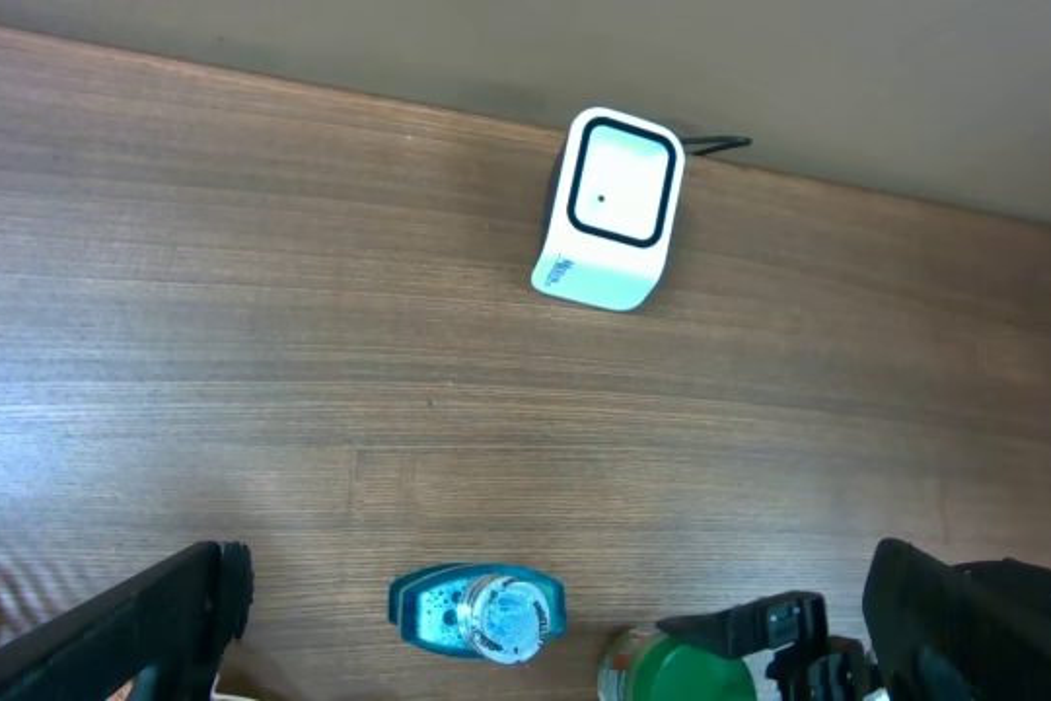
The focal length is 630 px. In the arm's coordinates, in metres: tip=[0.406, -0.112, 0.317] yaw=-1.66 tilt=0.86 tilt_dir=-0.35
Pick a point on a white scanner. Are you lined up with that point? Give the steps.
White scanner: at (614, 195)
Where the gripper would land if lowered straight down: (398, 589)
Error right in the image ≈ 0.121 m
Error up in the image ≈ 0.264 m
Image right, in the arm's axes = (cos(yaw), sin(yaw)) = (cos(-1.66), sin(-1.66)) = (-0.089, -0.996)
Image up, in the arm's axes = (-sin(yaw), cos(yaw)) = (0.996, -0.089)
Move = error right · image right + error up · image up = 0.121 · (-0.089, -0.996) + 0.264 · (0.996, -0.089) = (0.252, -0.144) m
New position = tip + move = (0.406, -0.112) + (0.252, -0.144) = (0.658, -0.256) m
Distance to move = √(0.252² + (-0.144)²) = 0.290 m
Lined up (within 0.02 m)? 0.290 ≥ 0.02, so no
